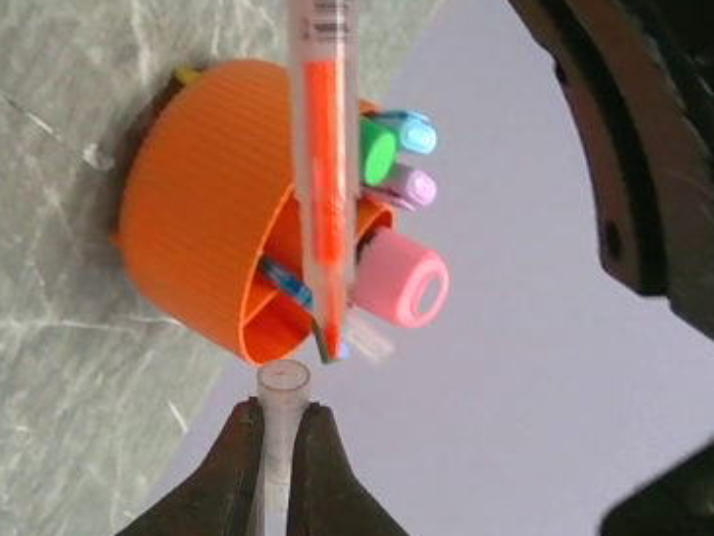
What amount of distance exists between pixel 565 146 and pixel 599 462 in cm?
25.0

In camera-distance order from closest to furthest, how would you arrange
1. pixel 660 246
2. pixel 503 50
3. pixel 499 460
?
pixel 660 246
pixel 499 460
pixel 503 50

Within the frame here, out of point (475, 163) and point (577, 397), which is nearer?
point (577, 397)

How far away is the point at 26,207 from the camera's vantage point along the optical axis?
334 mm

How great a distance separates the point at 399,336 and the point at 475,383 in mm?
70

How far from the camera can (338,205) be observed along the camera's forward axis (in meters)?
0.116

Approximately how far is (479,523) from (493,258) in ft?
0.671

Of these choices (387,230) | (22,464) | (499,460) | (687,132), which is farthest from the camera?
(499,460)

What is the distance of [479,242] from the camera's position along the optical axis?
24.62 inches

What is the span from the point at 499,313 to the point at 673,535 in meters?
0.484

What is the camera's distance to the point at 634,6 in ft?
0.317

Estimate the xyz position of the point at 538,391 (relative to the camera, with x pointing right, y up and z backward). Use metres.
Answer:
(0.137, -0.094, -0.588)

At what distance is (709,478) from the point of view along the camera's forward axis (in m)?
0.134

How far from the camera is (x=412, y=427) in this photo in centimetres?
59.3

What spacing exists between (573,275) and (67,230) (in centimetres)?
39.1

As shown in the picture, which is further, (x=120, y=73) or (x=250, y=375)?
(x=250, y=375)

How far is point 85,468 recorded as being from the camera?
0.487m

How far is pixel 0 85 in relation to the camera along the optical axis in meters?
0.292

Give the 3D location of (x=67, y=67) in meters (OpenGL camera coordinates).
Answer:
(-0.121, 0.083, -0.321)

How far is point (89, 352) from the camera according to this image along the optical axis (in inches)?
16.97

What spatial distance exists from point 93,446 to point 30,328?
0.139m

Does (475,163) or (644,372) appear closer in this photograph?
(644,372)

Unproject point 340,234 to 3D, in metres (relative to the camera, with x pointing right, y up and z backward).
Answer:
(-0.003, 0.005, -0.117)
